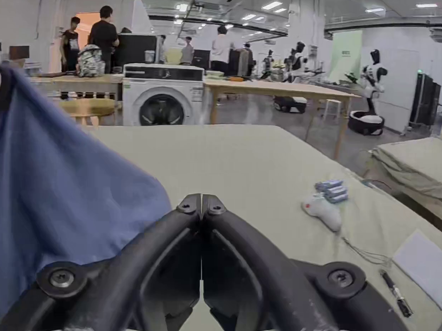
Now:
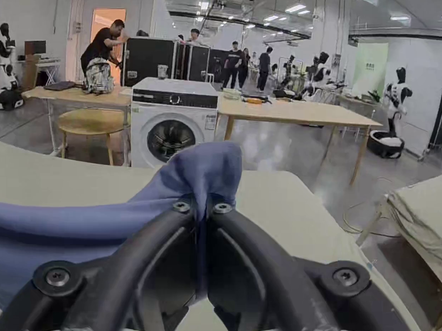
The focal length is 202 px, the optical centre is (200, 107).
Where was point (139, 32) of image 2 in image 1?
[123, 29]
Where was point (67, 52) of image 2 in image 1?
[50, 56]
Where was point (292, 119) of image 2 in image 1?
[274, 91]
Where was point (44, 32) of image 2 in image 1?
[27, 37]
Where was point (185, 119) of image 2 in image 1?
[174, 91]
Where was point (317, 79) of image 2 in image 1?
[295, 67]
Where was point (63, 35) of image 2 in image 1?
[46, 40]
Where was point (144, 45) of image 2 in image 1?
[128, 41]
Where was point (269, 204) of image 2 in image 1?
[259, 143]
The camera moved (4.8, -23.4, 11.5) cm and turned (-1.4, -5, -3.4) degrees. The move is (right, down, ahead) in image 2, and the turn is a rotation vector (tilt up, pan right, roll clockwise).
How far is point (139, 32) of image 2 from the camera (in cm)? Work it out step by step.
Match in image 1: (123, 29)
Lens distortion: too large to triangulate
Depth ≈ 305.7 cm
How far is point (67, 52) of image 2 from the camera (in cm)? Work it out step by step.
Match in image 1: (50, 56)
Lens distortion: too large to triangulate
Depth ≈ 501.9 cm
